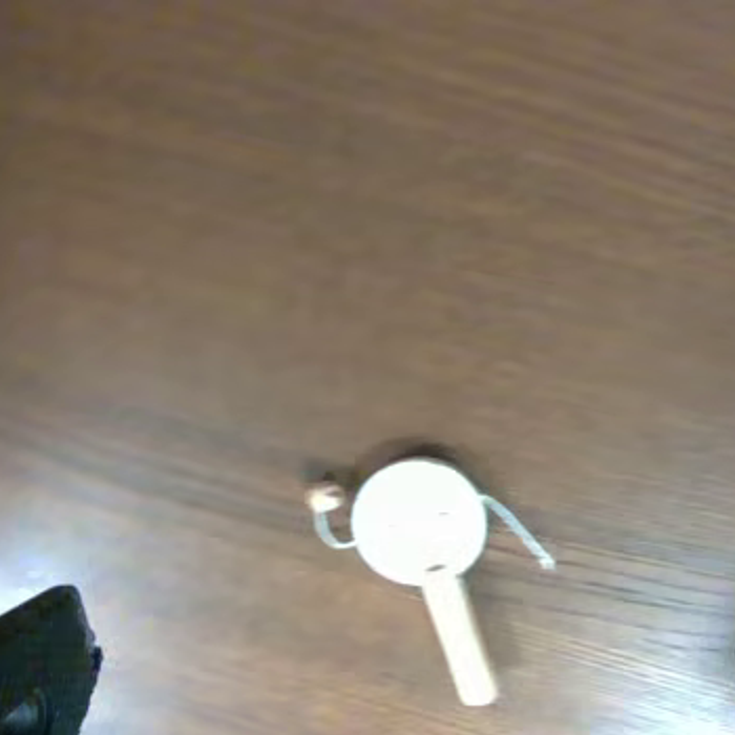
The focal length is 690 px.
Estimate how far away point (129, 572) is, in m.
0.287
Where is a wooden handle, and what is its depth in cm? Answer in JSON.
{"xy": [444, 589], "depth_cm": 26.7}
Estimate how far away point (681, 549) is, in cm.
27.2
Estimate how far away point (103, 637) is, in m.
0.293
